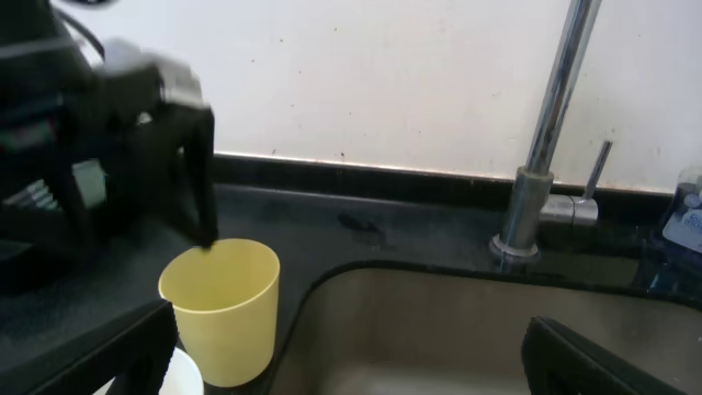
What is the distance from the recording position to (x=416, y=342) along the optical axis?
421 millimetres

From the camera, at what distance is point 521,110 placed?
44.8 cm

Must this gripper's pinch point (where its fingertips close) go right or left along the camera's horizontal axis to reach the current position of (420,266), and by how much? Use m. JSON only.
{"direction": "right", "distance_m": 0.077}

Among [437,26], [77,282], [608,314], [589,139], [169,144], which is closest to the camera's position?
[169,144]

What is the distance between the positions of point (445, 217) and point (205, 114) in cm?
34.8

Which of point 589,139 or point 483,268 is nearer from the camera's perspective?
point 483,268

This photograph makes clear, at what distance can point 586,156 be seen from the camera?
464 millimetres

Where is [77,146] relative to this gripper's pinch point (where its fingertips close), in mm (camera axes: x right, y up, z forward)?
(-122, 59, 61)

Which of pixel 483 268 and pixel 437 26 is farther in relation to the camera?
pixel 437 26

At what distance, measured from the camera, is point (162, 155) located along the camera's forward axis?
0.567 ft

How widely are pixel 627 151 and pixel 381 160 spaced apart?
315 millimetres

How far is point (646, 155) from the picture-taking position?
453 millimetres

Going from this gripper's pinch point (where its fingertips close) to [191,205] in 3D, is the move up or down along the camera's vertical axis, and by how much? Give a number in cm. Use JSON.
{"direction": "up", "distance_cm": 3.2}

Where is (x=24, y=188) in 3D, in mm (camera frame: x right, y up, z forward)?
(-149, 6, 164)

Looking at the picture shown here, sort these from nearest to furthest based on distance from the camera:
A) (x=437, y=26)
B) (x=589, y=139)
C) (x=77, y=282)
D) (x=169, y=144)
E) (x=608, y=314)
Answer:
(x=169, y=144) < (x=77, y=282) < (x=608, y=314) < (x=437, y=26) < (x=589, y=139)

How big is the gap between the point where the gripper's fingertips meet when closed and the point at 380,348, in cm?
36.7

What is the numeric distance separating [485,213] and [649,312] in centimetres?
19.9

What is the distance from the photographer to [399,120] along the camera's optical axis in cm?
47.6

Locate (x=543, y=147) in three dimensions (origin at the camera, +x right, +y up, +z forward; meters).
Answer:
(0.195, 0.054, 0.359)

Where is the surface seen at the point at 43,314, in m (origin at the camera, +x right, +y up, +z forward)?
(-0.268, -0.099, 0.312)

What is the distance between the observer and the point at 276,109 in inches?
19.41

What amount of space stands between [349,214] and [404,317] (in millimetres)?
149

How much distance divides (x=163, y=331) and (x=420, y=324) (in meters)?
0.36

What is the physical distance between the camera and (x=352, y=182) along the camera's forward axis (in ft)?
1.67

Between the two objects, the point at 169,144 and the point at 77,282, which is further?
the point at 77,282

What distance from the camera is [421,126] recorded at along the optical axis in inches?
18.72

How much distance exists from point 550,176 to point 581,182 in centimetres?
15.1
